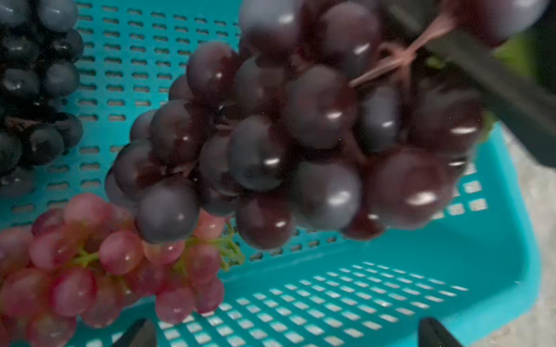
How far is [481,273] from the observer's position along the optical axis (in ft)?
0.665

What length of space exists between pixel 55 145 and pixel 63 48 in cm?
4.7

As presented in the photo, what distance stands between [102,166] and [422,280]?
0.187m

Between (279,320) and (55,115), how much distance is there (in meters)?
0.146

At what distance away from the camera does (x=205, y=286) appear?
186mm

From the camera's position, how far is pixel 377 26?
93mm

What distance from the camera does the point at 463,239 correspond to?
22.5cm

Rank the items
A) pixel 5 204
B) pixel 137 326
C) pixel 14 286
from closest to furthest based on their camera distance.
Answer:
pixel 137 326 < pixel 14 286 < pixel 5 204

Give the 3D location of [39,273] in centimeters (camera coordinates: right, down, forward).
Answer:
(-9.8, 3.8, 15.6)

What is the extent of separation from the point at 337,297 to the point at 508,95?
13.0 centimetres

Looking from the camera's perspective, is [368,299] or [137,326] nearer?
[137,326]

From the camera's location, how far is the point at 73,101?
204 millimetres

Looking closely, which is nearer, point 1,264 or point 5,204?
point 1,264

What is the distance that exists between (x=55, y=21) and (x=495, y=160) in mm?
247

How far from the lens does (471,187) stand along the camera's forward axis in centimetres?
22.1

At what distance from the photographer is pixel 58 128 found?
17.9 cm

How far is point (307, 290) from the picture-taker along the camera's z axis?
205mm

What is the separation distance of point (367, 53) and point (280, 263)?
0.562 feet

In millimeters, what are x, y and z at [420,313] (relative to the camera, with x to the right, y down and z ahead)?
(64, 58, 167)

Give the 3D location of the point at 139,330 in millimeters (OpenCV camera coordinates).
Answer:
(-33, 35, 93)

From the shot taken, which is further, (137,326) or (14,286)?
(14,286)

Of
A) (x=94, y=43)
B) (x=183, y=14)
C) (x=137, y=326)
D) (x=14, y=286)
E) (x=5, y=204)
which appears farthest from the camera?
(x=183, y=14)

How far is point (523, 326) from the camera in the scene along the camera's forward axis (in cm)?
34.2
